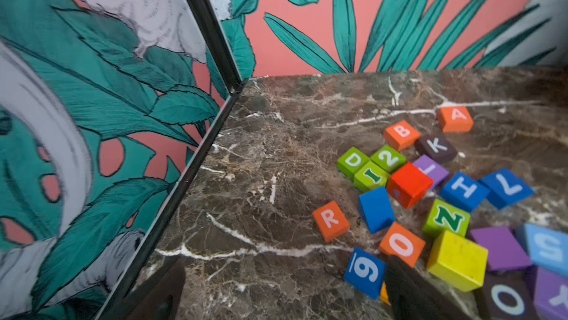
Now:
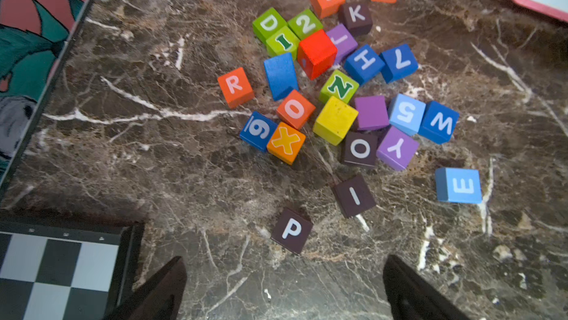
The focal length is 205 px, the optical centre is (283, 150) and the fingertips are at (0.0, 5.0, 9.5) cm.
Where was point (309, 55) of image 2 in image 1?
[404, 187]
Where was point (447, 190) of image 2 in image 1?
out of view
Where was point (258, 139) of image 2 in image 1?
[367, 282]
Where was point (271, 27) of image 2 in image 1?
[356, 163]
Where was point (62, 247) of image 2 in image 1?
out of view
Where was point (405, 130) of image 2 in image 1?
[561, 272]
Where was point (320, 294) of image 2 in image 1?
out of view
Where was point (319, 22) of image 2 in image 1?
[401, 155]
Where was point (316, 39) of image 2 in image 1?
[406, 173]
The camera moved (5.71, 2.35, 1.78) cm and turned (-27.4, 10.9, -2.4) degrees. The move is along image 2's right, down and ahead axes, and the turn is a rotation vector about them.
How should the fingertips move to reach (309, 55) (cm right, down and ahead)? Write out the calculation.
Match in image 1: (404, 187)
Lens distortion: small
Without the rotation = (404, 187) rotated by (27.4, -10.9, 2.4) degrees = (358, 92)
Parallax in x = 358 - 309 = 49 px
Pixels from centre = 358 - 283 = 75 px
Depth = (focal length * move right - pixels from centre * move ahead) / parallax = (205 * 5.71 - 75 * 1.78) / 49 = (1170.55 - 133.5) / 49 = 1037.05 / 49 = 21.2 cm
Right of the camera ≈ 2.7 cm
Down from the camera ≈ -9.3 cm
Offset = (right, down, depth) - fingertips = (2.7, -9.3, 21.2) - (0.0, 5.0, 9.5) = (2.7, -14.3, 11.7) cm
Between the fingers? no
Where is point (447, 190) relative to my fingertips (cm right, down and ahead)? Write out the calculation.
Match in image 1: out of view, so can't triangulate
Depth by eye ≈ 18.7 cm
Right of the camera ≈ 15.1 cm
Down from the camera ≈ 3.4 cm
Offset = (right, down, depth) - fingertips = (15.1, 3.4, 18.7) - (0.0, 5.0, 9.5) = (15.1, -1.6, 9.2) cm
Between the fingers? no
